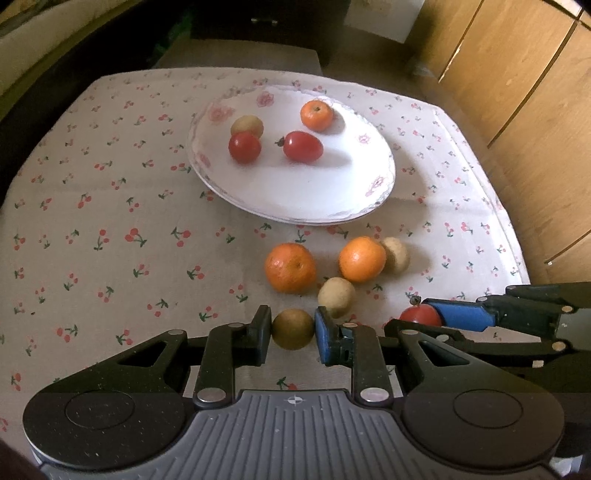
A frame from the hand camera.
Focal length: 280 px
Guess how far the surface at (218, 337) is from the lens. No need to be exact. Answer in a sentence. Answer: The camera sees the surface at (218, 337) at a depth of 4 inches.
What depth does the camera see the surface at (232, 37) at? No need to be exact. Answer in a sentence. Answer: The range from the camera to the surface at (232, 37) is 30 inches.
Any idea how far the surface at (218, 337) is from the surface at (131, 208)? No need to be exact. Answer in a sentence. Answer: From the surface at (218, 337) to the surface at (131, 208) it is 6 inches.
Compute the depth of the surface at (131, 208) in camera coordinates. No need to be exact. Answer in a sentence. Answer: Seen from the camera, the surface at (131, 208) lies at a depth of 8 inches.
Distance from camera to the surface at (190, 91): does it exceed 20 inches? True or false? Answer: False.
Which would the camera see as farther away: the surface at (203, 75) or the surface at (217, 437)? Answer in a sentence. Answer: Looking at the surface at (203, 75) and the surface at (217, 437), the one further back is the surface at (203, 75).
Let me know the depth of the surface at (317, 75). No need to be exact. Answer in a sentence. Answer: From where the picture was taken, the surface at (317, 75) is about 15 inches away.
Calculate the distance from the surface at (232, 37) to the surface at (217, 437). No need to be exact. Answer in a sentence. Answer: The distance of the surface at (232, 37) from the surface at (217, 437) is about 43 inches.
